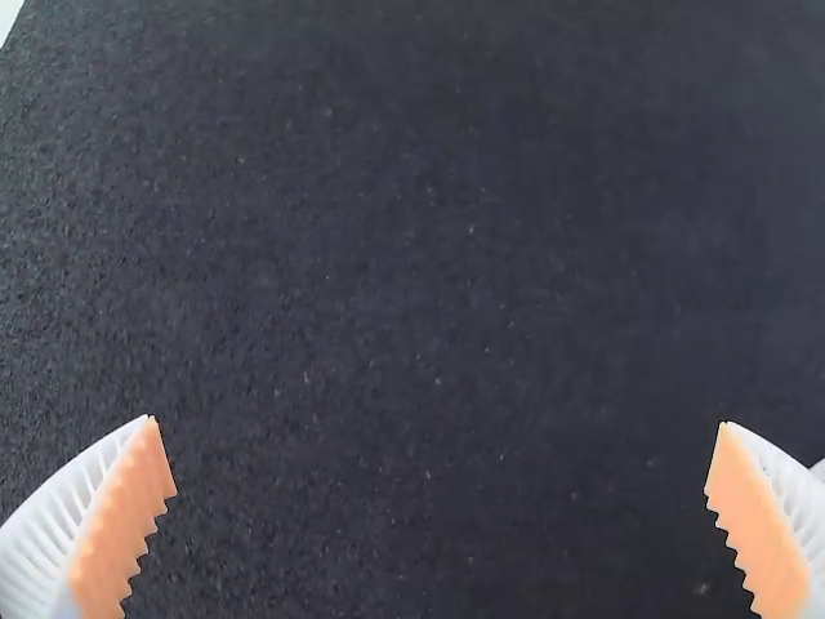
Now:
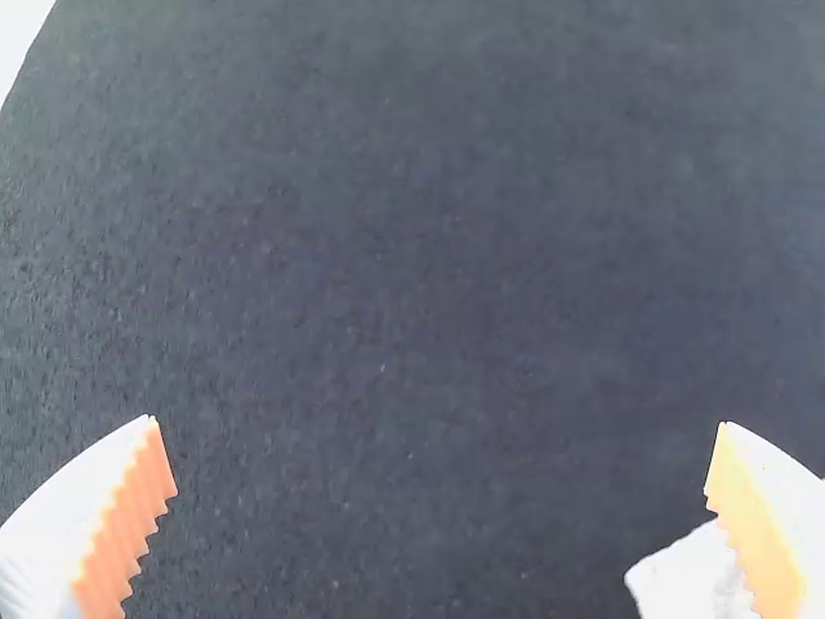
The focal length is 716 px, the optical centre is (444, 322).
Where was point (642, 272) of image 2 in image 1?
[738, 144]
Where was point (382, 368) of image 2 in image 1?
[468, 231]
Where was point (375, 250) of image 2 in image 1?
[454, 107]
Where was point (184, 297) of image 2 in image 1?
[234, 159]
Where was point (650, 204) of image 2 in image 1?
[737, 78]
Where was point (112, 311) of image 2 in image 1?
[148, 180]
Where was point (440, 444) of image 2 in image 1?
[539, 318]
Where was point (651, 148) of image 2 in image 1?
[731, 27]
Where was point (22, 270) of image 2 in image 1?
[43, 147]
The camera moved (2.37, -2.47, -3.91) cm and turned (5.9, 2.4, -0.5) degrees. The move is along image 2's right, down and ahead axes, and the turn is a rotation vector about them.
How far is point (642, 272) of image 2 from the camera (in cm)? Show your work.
In image 1: (738, 144)
Lens distortion: too large to triangulate
Estimated depth ≈ 34.0 cm
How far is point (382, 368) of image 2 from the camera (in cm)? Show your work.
In image 1: (468, 231)
Lens distortion: small
Corrected for the turn = (468, 231) rotated by (-5.9, -2.4, 0.5) degrees = (438, 305)
Parallax in y = 305 - 368 = -63 px
Pixels from centre = 305 - 322 = -17 px
Depth = (focal length · move down - pixels from centre · move ahead) / parallax = (716 · (-2.47) - (-17) · (-3.91)) / (-63) = (-1768.52 - 66.47) / (-63) = -1834.99 / (-63) = 29.1 cm
